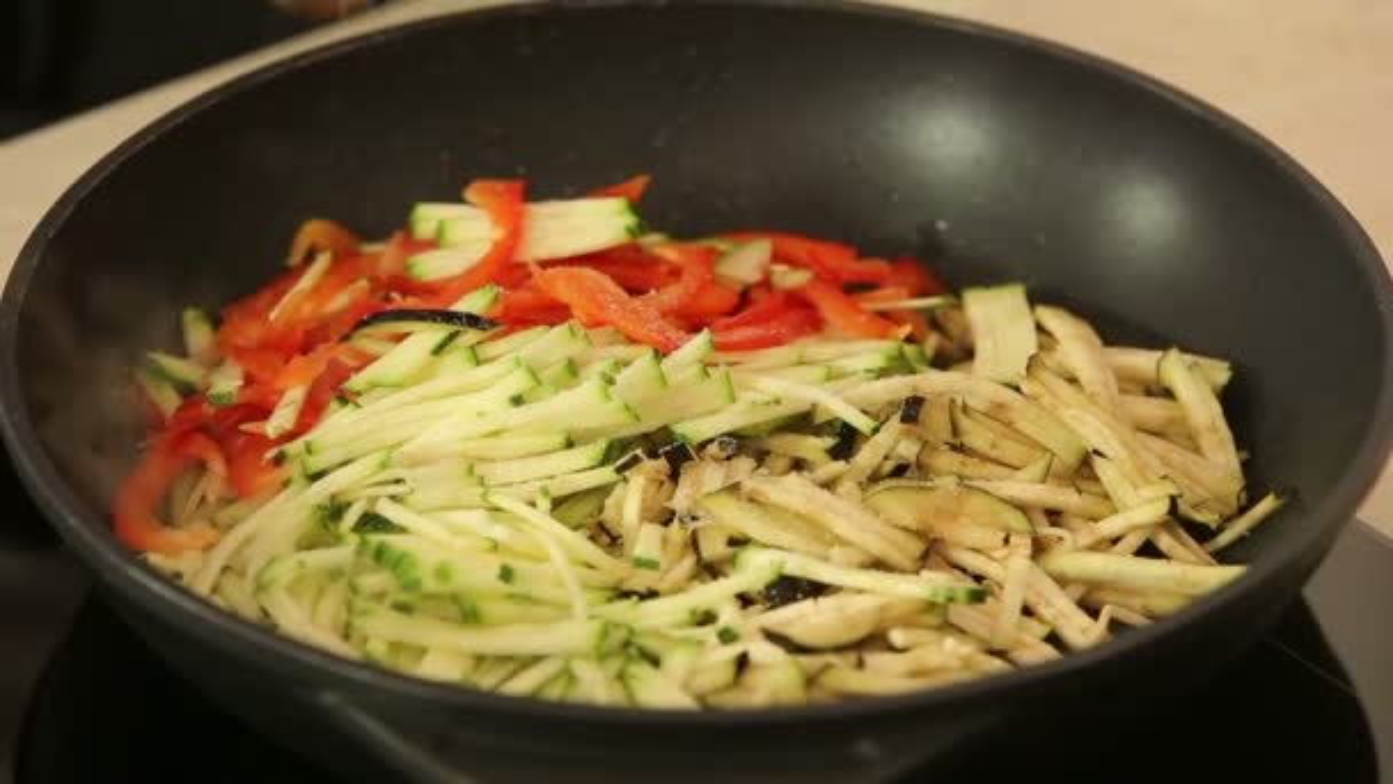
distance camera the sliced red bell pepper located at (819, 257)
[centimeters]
61.8 centimeters
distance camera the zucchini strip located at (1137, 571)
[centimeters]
50.5 centimeters
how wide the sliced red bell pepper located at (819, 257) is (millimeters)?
7 millimeters
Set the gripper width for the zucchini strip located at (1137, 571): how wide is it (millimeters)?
6 millimeters
